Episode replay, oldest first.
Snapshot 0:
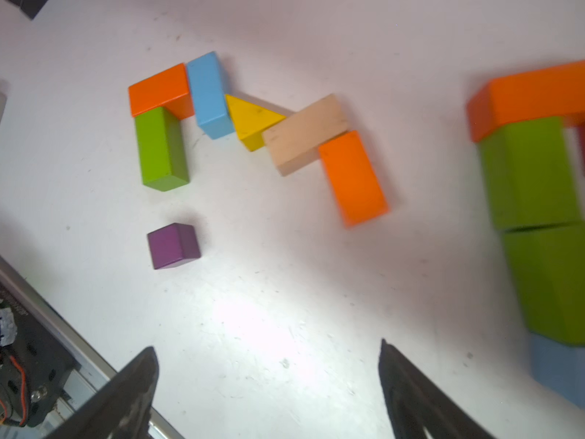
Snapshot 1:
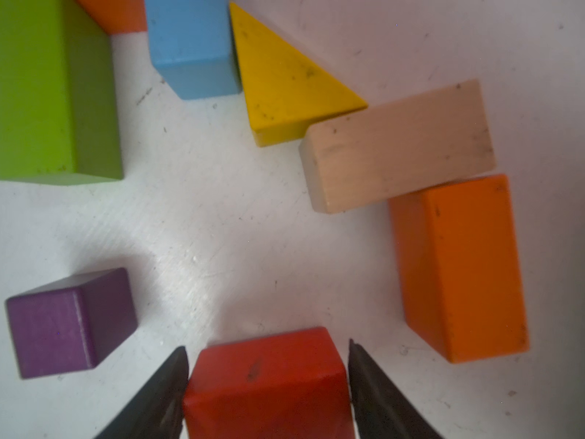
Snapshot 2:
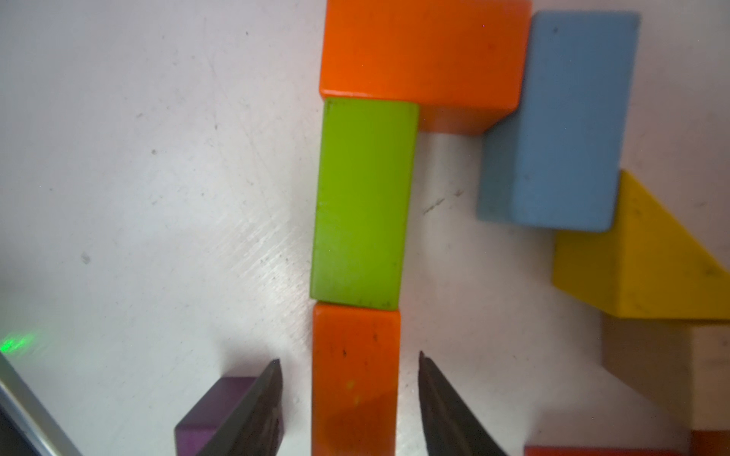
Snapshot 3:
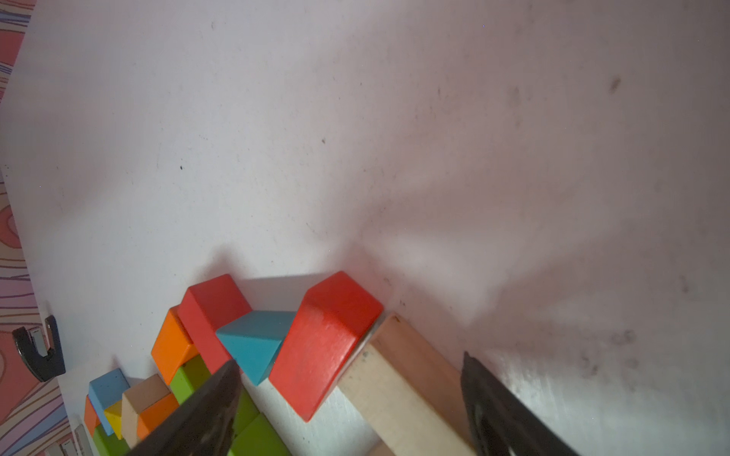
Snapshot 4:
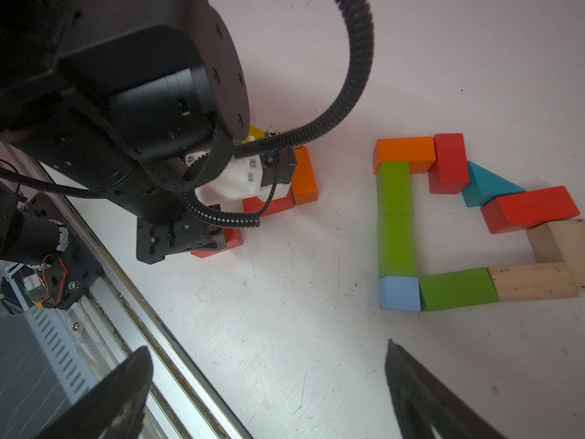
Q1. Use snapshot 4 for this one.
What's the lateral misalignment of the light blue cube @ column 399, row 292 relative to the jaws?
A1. 126 mm to the right

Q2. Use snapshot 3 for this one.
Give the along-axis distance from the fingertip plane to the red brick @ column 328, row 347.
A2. 19 mm

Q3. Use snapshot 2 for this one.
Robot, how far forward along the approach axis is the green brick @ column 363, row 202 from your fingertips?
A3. 15 mm

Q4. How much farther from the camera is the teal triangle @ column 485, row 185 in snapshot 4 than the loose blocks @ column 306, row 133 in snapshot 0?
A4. 73 mm

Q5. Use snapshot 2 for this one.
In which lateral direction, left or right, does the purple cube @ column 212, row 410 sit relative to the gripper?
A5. left

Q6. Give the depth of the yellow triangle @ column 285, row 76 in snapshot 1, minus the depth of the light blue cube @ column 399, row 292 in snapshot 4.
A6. -158 mm

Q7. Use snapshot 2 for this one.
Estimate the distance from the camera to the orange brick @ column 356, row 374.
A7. 86 mm

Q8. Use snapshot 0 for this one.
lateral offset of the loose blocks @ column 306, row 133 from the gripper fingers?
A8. 25 mm to the right

